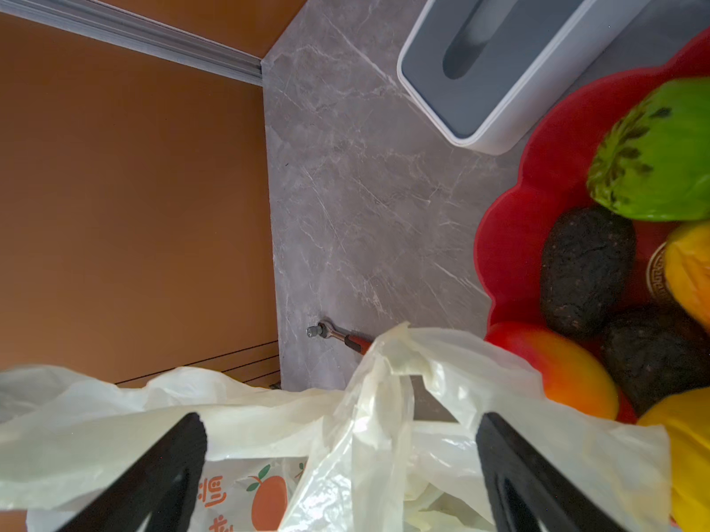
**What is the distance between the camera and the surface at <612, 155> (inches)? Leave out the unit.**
7.0

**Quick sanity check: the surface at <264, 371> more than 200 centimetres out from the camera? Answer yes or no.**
no

